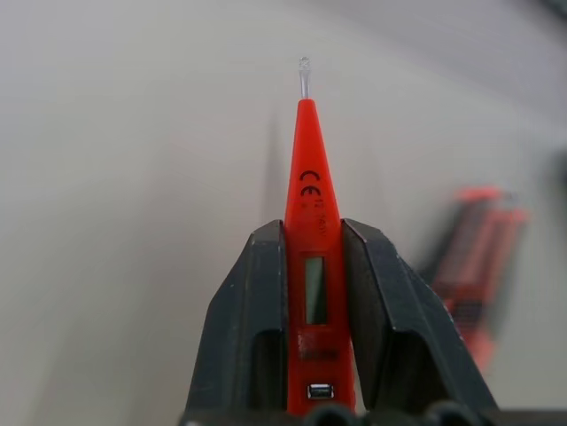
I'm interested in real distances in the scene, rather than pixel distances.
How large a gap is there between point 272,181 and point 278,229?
0.057 metres

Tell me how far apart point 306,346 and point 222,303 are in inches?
0.97

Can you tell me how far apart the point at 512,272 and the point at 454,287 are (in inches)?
2.01

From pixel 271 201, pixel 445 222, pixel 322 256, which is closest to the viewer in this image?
pixel 322 256

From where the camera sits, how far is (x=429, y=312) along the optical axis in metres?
0.062

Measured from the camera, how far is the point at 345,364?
0.078 m

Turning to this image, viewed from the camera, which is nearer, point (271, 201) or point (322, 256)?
point (322, 256)

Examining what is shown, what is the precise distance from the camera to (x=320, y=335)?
0.079 m

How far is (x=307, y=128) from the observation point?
0.333ft

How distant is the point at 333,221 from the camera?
0.292 feet

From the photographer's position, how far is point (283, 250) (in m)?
0.077

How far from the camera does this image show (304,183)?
0.304ft

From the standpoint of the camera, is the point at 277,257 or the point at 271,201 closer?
the point at 277,257

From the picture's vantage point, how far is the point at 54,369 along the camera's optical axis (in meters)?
0.091

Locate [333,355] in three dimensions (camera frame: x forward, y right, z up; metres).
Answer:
(0.078, 0.011, -0.032)

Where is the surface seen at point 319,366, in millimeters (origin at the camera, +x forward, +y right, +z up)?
(78, 8, -34)

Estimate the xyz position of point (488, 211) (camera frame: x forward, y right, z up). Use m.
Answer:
(0.172, 0.100, 0.001)

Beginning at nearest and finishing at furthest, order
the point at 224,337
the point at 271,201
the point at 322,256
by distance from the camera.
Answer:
the point at 224,337
the point at 322,256
the point at 271,201

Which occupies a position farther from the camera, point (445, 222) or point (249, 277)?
point (445, 222)

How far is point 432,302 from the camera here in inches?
2.55
